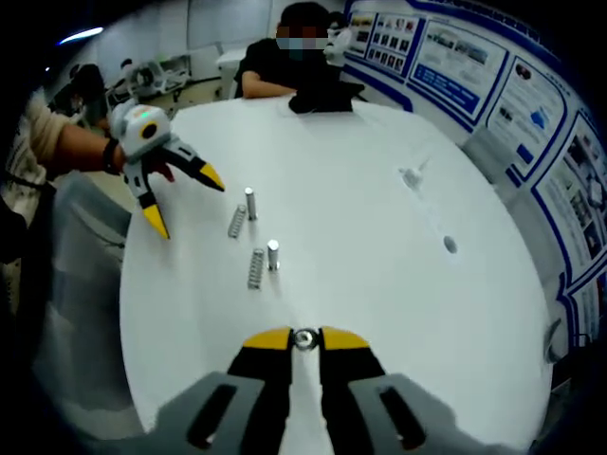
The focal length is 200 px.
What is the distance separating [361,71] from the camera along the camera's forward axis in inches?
98.55

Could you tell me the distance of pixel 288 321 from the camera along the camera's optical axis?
224 mm

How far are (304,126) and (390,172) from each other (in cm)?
25.4

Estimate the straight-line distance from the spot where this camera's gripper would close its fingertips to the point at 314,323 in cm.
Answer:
11.2

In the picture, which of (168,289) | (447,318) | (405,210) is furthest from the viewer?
(405,210)

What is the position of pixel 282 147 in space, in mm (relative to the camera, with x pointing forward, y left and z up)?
(411, 55, 192)

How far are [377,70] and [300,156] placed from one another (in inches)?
127.30

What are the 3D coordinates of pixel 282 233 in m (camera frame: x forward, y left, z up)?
(0.291, 0.036, 0.000)

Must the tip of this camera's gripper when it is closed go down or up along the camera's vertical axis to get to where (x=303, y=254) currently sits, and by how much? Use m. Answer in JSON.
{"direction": "up", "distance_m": 0.033}

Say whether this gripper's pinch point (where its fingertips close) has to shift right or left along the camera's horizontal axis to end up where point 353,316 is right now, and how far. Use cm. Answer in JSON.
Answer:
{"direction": "right", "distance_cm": 5.6}

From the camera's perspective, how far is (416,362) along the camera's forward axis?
207 mm

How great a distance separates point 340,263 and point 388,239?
10.3cm

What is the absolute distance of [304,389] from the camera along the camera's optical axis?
18.0cm

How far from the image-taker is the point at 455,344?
0.222 m

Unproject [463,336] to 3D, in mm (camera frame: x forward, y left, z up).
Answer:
(230, -269, -176)

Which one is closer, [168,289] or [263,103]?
[168,289]

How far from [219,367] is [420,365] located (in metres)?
0.267

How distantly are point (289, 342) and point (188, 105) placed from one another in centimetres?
323.4

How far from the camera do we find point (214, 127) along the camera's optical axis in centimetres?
43.8

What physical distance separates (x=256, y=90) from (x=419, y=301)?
2.496ft

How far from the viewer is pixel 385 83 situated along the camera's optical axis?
2189mm

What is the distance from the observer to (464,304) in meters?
0.263

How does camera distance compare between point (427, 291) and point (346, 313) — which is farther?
point (427, 291)

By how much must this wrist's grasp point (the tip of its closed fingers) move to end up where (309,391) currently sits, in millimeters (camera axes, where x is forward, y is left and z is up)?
(54, 1, -121)

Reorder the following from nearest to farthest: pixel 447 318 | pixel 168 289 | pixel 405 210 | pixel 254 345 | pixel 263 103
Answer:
pixel 254 345 < pixel 168 289 < pixel 447 318 < pixel 405 210 < pixel 263 103

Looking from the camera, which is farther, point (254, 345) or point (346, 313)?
point (346, 313)

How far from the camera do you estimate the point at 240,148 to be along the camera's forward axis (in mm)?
393
